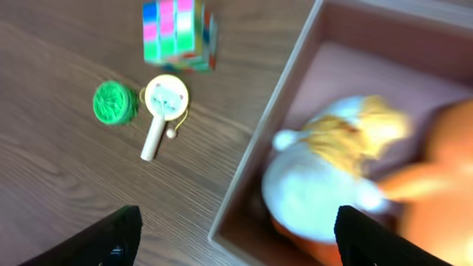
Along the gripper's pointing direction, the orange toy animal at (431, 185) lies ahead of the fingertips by 6 centimeters.
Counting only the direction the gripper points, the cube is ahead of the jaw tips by 17 centimeters.
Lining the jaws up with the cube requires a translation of 5 centimeters to the left and 7 centimeters up.
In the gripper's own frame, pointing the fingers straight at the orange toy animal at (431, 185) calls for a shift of 13 centimeters to the right and 3 centimeters down.
